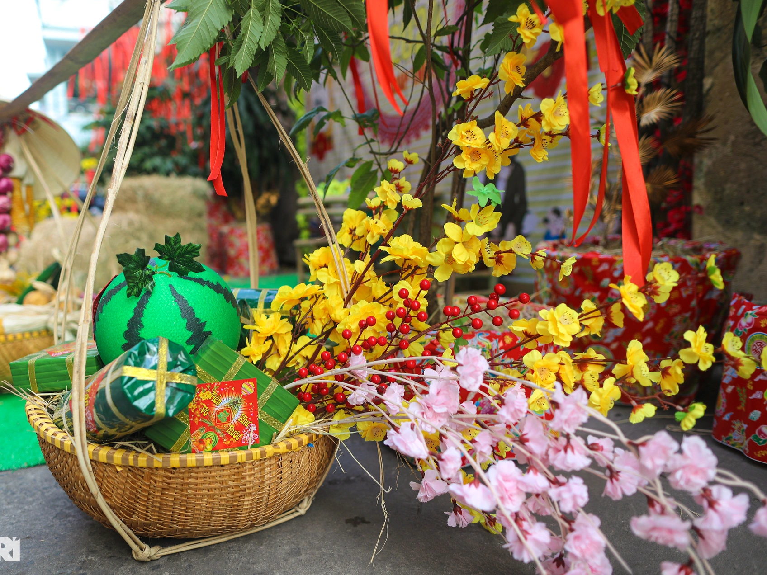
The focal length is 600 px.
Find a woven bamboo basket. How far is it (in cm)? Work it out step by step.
Location: (190, 483)
Edge pixels: (54, 475), (314, 488)
Apparent size = sqrt((314 - 54)^2 + (488 - 475)^2) = 260 px
Physical size: about 35.1 cm
Depth = focal length * physical size / apparent size = 600 * 35.1 / 260 = 81.0 cm
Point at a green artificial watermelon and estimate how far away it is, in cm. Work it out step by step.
Location: (163, 303)
Edge pixels: (94, 311), (231, 294)
Apparent size = sqrt((231 - 94)^2 + (311 - 294)^2) = 138 px
Physical size: about 21.0 cm
Depth = focal length * physical size / apparent size = 600 * 21.0 / 138 = 91.3 cm
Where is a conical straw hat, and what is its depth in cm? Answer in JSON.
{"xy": [27, 124], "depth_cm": 181.4}
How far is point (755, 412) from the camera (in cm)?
113.1
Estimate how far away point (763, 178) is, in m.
1.568
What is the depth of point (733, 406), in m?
1.185
